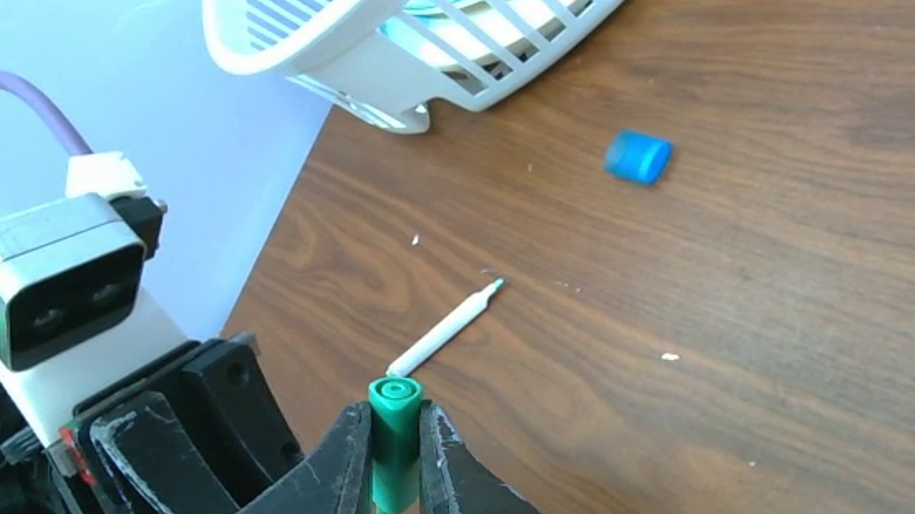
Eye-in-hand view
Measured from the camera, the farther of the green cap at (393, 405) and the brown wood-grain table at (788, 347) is the brown wood-grain table.
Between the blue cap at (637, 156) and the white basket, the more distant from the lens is the white basket.
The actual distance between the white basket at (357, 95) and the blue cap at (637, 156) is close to 8 inches.
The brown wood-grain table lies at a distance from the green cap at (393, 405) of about 10 inches.
